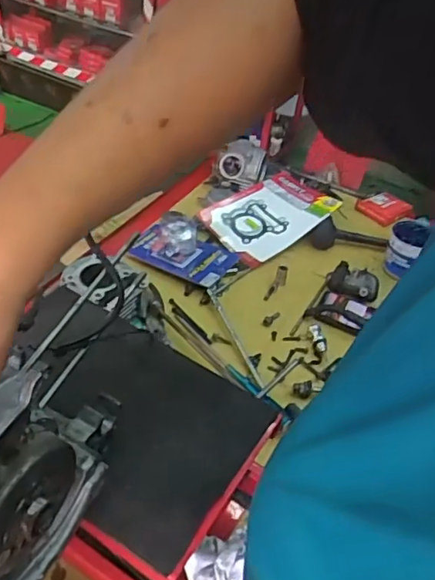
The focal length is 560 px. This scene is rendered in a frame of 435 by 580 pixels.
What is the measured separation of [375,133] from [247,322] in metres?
0.678

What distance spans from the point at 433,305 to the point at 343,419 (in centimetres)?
9.2

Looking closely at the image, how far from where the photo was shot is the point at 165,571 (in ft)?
1.804

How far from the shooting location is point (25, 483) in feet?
1.387

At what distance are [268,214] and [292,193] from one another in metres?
0.099

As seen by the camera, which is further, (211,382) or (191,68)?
(211,382)

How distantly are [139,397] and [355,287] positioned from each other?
0.572 metres

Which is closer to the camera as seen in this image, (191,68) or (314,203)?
(191,68)

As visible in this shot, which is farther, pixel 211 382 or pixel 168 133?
pixel 211 382

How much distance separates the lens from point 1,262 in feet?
0.901

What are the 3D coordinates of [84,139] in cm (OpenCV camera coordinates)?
(-6.9, -7.8, 29.0)

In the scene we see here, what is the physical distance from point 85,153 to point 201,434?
0.446 metres

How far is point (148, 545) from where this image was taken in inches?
22.30

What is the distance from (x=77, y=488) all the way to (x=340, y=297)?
0.684 meters

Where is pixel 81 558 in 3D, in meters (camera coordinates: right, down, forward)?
(-0.156, 0.307, 0.663)

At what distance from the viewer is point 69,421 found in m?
0.578

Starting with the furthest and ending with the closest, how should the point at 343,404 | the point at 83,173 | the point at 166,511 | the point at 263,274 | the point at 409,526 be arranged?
1. the point at 263,274
2. the point at 166,511
3. the point at 343,404
4. the point at 83,173
5. the point at 409,526

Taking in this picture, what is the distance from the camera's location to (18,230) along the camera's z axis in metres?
0.274

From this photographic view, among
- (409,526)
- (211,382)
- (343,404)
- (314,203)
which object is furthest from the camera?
(314,203)

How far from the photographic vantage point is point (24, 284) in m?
0.281

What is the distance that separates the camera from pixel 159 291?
1.050 meters

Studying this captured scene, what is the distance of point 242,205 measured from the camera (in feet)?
4.143

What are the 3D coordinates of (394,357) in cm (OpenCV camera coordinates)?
(9.8, 3.7, 31.5)
